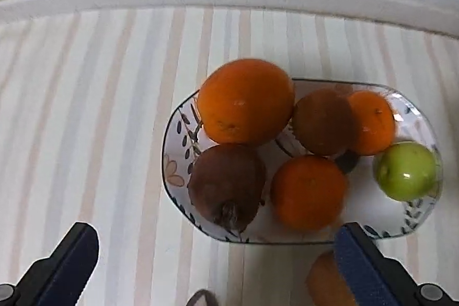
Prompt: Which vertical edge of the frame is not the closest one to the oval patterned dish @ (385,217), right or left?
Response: left

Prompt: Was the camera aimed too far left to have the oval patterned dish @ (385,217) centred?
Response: yes

